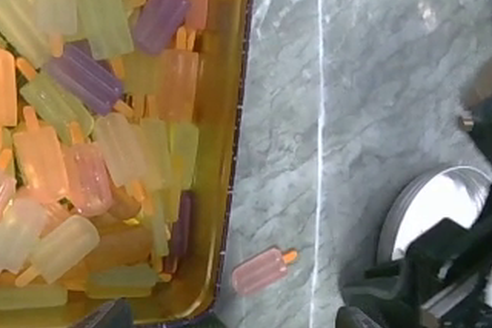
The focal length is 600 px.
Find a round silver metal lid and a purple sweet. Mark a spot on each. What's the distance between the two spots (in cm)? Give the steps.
Round silver metal lid: at (452, 194), depth ≈ 33.6 cm
Purple sweet: at (166, 10), depth ≈ 22.7 cm
Gap across the image ≈ 15.6 cm
Depth gap = 33.6 - 22.7 = 10.9 cm
Distance = √(gap across the image² + depth gap²) = √(15.6² + 10.9²) = 19.0 cm
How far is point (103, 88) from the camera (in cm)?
22.4
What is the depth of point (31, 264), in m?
0.227
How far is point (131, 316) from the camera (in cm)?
15.2
